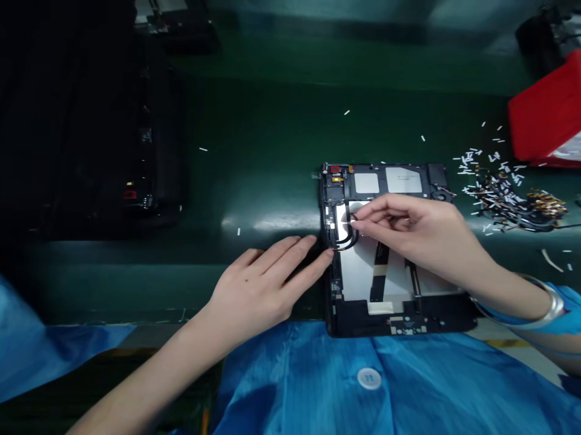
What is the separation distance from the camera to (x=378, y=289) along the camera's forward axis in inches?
7.55

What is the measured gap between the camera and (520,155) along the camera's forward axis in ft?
0.709

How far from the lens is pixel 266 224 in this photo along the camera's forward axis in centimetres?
21.8

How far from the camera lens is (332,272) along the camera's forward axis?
0.193 meters

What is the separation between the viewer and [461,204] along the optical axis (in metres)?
0.223

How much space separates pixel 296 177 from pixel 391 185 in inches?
4.65

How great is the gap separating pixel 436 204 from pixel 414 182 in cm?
9.1

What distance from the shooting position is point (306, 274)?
16.2 cm

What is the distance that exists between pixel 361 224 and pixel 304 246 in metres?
0.060

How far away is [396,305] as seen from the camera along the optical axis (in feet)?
0.617

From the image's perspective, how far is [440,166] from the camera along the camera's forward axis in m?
0.209

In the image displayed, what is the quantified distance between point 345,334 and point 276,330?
0.125 meters

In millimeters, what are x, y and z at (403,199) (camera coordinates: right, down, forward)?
(94, -19, 149)

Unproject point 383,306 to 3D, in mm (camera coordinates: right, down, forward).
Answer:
(96, 121, 188)

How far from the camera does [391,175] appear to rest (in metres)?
0.211

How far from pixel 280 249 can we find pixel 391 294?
0.448 feet

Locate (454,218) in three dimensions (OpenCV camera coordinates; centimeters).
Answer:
(12.0, 0.1, 12.9)

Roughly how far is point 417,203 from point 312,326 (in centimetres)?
23.1
